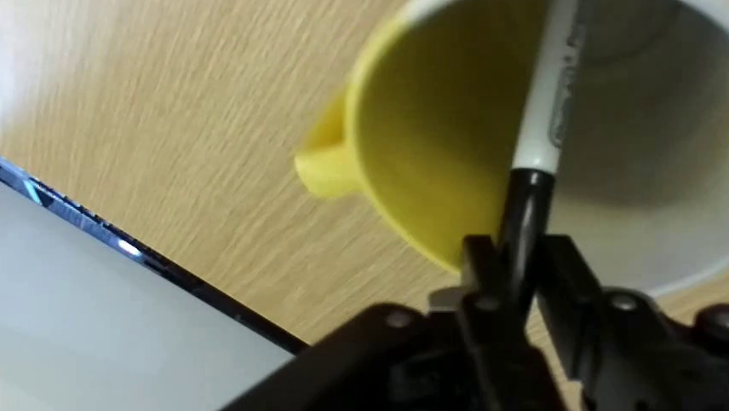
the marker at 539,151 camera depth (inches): 6.1
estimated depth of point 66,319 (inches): 22.7
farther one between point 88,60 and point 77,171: point 77,171
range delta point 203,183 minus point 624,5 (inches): 5.8
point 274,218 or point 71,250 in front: point 274,218
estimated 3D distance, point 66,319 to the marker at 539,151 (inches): 21.0
